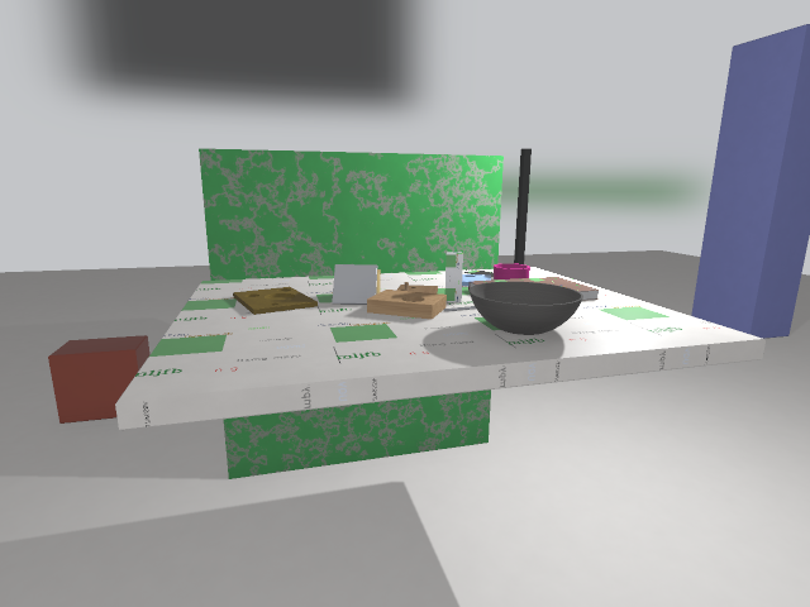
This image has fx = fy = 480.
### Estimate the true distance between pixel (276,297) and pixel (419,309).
0.279 m

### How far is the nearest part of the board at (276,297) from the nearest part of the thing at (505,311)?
0.260 m

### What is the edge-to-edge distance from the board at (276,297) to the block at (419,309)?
0.093 m

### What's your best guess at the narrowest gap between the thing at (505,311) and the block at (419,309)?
0.062 m

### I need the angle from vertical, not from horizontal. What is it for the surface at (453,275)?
0 deg

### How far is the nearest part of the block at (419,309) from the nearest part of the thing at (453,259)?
0.035 m

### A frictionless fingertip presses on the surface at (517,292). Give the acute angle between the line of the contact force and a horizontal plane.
26 deg

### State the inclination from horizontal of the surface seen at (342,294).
56 deg

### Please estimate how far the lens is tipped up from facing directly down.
76 deg

